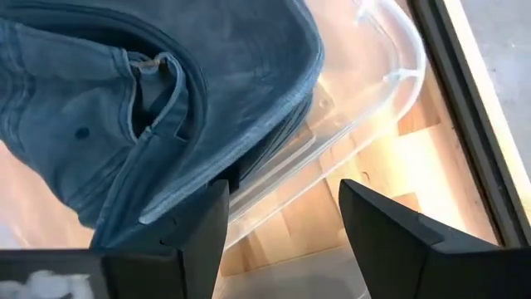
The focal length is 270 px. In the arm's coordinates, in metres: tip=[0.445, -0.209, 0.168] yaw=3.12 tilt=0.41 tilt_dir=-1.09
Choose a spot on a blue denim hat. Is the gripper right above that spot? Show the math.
Blue denim hat: at (155, 95)
Where the gripper would land: (310, 168)
Offset right in the picture ≈ -0.097 m
Offset up in the picture ≈ 0.054 m
Picture right, in the arm's axes = (cos(yaw), sin(yaw)) = (cos(3.12), sin(3.12)) = (-1.000, 0.022)
Picture up, in the arm's axes = (-sin(yaw), cos(yaw)) = (-0.022, -1.000)
Move = offset right × picture right + offset up × picture up = -0.097 × (-1.000, 0.022) + 0.054 × (-0.022, -1.000) = (0.096, -0.056) m
Goal = tip + move = (0.445, -0.209) + (0.096, -0.056) = (0.541, -0.265) m
Length of the move = √(0.096² + (-0.056)²) = 0.111 m
Lined up (within 0.02 m)? 0.111 ≥ 0.02, so no
